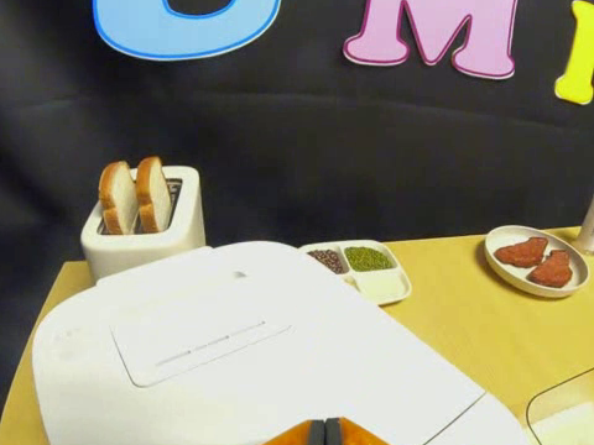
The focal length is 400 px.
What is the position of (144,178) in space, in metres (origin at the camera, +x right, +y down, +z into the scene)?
(-0.170, -0.057, 0.416)

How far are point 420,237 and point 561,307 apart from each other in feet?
1.045

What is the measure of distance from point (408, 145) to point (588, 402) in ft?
1.761

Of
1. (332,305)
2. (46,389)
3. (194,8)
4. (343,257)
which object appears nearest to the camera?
(46,389)

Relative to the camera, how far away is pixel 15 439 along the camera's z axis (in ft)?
0.932

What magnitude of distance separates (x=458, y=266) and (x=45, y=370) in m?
0.621

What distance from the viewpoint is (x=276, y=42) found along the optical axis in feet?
1.766

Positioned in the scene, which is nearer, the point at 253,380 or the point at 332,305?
the point at 253,380

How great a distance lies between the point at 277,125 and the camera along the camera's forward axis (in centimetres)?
60.5

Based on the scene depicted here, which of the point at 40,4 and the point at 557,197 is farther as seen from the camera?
the point at 557,197

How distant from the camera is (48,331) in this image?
20.6 centimetres

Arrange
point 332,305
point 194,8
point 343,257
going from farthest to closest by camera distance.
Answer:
point 343,257 > point 194,8 > point 332,305

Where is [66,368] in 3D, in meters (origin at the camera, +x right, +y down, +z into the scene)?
(-0.131, 0.090, 0.180)

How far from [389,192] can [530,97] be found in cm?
37.1

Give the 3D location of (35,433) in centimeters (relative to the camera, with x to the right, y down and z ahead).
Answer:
(-29.0, 25.0, 30.0)

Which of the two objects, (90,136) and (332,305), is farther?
(90,136)

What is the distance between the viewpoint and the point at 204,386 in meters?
0.177

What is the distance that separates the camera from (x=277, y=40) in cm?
53.7

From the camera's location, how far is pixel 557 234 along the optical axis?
30.08 inches

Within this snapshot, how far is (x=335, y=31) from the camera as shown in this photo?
547mm

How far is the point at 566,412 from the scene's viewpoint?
0.326 metres

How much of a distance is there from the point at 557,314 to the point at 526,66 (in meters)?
0.519

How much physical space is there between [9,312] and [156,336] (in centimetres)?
67.1
